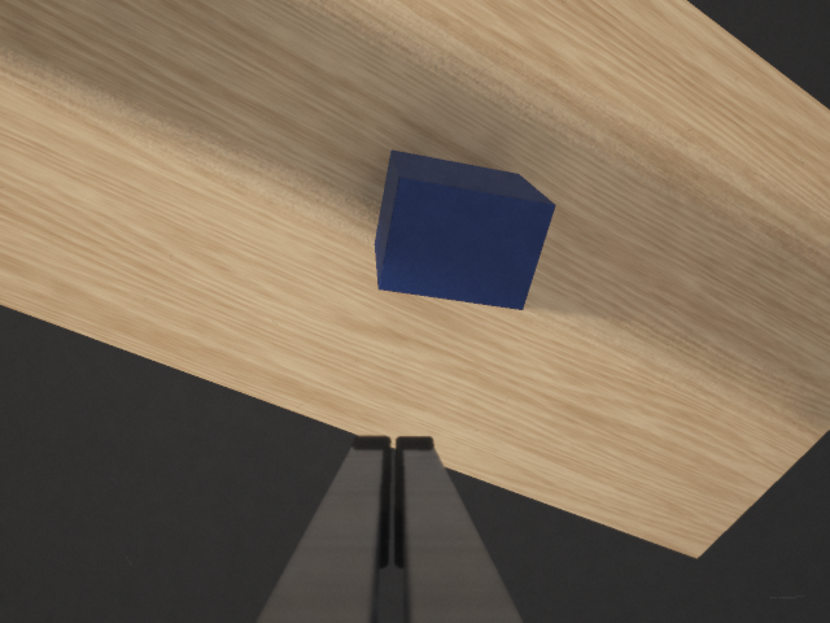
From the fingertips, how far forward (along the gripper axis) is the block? about 11.2 cm
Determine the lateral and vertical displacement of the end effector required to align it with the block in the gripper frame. right: 2.5 cm, then up: 3.7 cm
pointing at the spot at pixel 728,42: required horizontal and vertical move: right: 14.9 cm, then up: 11.8 cm
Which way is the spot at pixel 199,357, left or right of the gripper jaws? left
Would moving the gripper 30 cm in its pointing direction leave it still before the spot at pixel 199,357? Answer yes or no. no
